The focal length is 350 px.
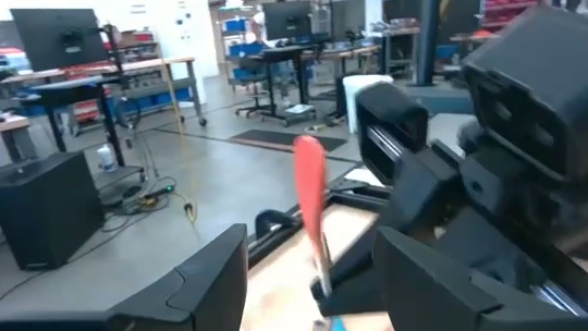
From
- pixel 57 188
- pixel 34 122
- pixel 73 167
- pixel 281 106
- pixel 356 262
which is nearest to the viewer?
pixel 356 262

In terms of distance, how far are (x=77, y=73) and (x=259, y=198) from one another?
1.894 metres

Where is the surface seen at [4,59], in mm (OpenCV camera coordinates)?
(-3559, -1308, 4204)

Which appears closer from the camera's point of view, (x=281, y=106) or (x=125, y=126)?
(x=125, y=126)

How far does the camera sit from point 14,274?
1977 millimetres

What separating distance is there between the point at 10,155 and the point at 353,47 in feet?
13.452

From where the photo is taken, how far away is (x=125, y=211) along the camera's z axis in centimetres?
265.9

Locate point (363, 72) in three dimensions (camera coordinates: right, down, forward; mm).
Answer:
(985, -1332, 5152)

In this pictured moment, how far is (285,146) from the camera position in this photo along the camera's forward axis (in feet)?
12.659

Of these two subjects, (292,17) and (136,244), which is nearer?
(136,244)

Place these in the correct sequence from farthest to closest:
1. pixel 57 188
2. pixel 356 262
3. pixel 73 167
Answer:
pixel 73 167, pixel 57 188, pixel 356 262

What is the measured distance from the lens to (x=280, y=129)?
4508mm

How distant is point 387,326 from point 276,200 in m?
2.292

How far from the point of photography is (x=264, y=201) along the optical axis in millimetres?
2675

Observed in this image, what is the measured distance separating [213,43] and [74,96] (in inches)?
139.04

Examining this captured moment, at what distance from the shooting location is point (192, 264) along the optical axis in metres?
0.076

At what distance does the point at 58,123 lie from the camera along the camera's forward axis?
2.759 metres

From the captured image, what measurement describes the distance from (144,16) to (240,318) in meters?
6.120

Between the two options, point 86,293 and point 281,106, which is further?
point 281,106

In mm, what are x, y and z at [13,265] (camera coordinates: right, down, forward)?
(-1729, 613, 2062)

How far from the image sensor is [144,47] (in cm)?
528.1

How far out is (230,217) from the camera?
8.159 feet

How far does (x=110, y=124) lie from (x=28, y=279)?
164.4 centimetres
